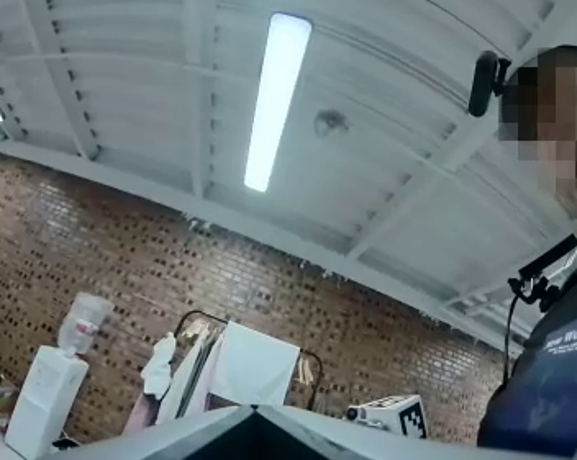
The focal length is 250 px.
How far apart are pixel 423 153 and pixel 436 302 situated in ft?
6.074

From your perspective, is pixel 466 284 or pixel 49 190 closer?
pixel 49 190

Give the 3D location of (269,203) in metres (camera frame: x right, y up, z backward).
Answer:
(-0.198, 0.285, -2.688)

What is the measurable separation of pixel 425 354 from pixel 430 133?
7.001 feet

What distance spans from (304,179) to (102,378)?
2450 millimetres

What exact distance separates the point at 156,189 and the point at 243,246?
1.141 metres

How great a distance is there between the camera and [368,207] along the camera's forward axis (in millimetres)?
2357

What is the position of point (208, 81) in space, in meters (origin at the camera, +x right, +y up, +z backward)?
(-0.538, 1.112, -1.677)

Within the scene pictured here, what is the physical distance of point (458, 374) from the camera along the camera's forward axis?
229.5 cm

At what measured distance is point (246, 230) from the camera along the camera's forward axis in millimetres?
2464

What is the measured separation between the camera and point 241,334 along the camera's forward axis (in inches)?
60.78

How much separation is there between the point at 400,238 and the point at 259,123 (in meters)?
1.779

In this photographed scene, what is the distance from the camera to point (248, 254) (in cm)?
234.8

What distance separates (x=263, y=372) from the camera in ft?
4.761

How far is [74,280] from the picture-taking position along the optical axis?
5.586ft

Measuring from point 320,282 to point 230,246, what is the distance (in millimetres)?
954

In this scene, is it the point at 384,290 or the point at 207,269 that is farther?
the point at 384,290

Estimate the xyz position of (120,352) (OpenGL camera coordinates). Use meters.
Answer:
(-1.348, -0.953, -1.535)

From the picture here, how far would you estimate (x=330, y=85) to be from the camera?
1598 mm

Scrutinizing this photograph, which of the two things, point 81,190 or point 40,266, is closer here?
point 40,266

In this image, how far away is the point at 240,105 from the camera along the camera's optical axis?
6.182 feet
